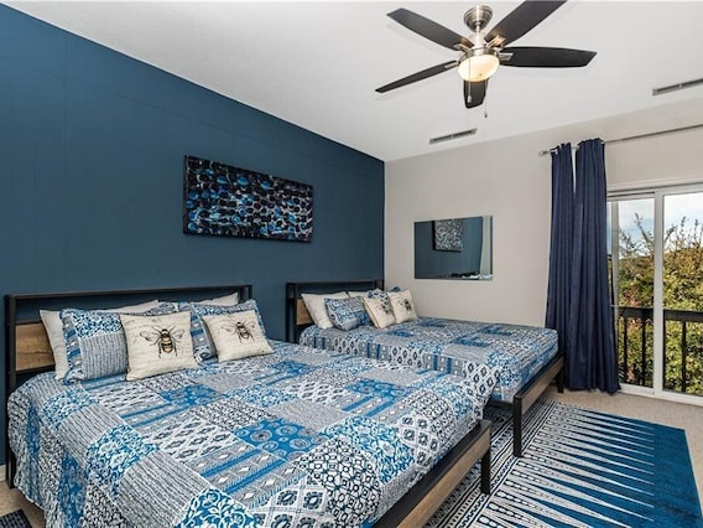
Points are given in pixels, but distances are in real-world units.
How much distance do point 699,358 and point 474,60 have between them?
3627mm

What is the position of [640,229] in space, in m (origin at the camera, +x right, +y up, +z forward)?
(2.90, 0.34, 3.68)

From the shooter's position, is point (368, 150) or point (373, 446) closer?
point (373, 446)

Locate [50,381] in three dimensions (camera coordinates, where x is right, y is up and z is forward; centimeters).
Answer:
(-167, -65, 211)

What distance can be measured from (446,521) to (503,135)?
12.7 ft

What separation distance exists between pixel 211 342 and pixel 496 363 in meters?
2.07

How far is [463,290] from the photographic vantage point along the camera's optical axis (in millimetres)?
4663

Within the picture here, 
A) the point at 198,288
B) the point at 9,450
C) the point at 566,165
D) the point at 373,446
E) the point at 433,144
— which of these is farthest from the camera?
the point at 433,144

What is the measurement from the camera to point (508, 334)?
3509 millimetres

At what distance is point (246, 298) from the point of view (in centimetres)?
348

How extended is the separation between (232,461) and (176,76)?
9.72 ft

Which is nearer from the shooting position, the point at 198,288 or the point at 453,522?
the point at 453,522

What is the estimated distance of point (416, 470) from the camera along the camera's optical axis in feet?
4.92

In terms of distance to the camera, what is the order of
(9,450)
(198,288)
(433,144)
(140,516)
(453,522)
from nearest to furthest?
(140,516), (453,522), (9,450), (198,288), (433,144)

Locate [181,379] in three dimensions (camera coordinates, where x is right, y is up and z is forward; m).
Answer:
(-0.98, -0.67, 2.18)

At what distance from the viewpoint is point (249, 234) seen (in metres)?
3.52

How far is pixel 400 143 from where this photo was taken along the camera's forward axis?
4574mm

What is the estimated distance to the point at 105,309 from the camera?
2.66 metres

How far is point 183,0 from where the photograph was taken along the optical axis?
215cm

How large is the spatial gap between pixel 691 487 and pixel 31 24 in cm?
482

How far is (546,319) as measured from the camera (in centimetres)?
391

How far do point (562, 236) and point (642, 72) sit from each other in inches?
60.6

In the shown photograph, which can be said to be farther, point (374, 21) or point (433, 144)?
point (433, 144)
